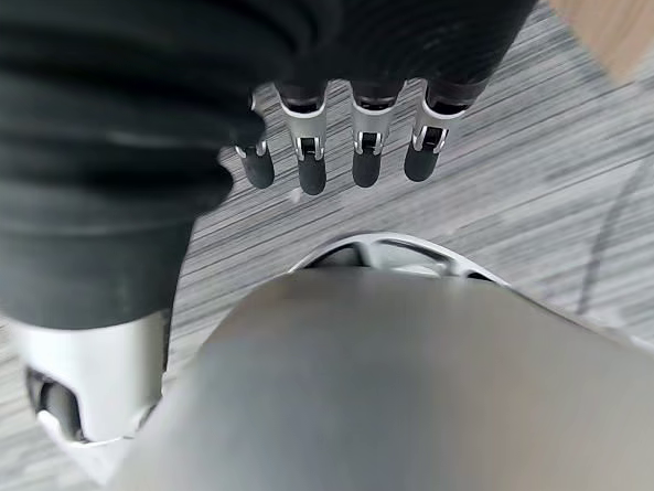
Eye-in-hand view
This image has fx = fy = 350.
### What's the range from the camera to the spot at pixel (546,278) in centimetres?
56.0 cm

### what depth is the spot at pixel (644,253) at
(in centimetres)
53.4 cm

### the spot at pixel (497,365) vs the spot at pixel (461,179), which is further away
the spot at pixel (461,179)

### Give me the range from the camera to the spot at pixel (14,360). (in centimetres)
82.7 cm

